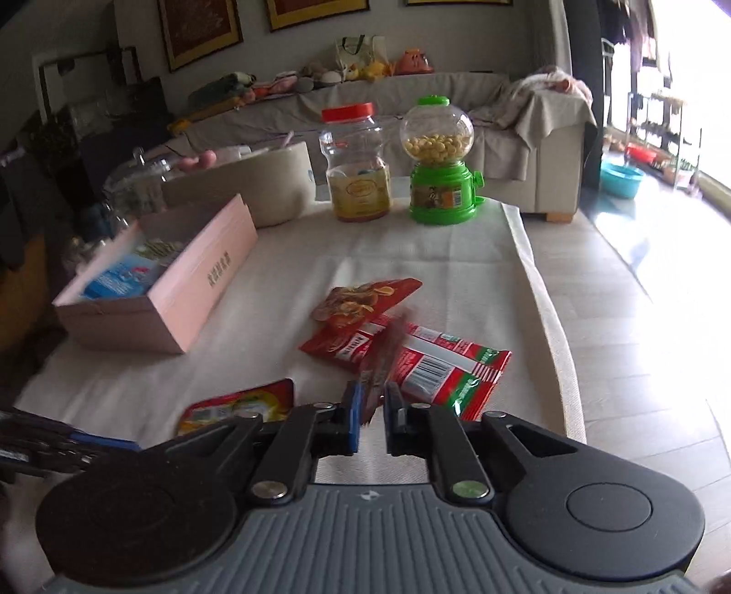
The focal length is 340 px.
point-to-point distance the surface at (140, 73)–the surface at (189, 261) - 306 cm.
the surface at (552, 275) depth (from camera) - 115 cm.
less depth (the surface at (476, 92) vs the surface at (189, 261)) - The surface at (189, 261).
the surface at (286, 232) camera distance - 42 cm.
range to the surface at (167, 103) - 202 cm.
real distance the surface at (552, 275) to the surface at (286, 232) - 107 cm.
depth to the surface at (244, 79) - 180 cm.
